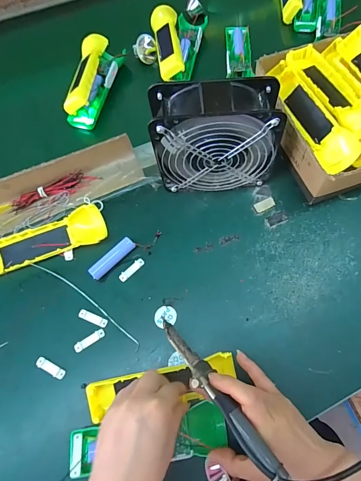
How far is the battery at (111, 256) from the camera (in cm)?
40.6
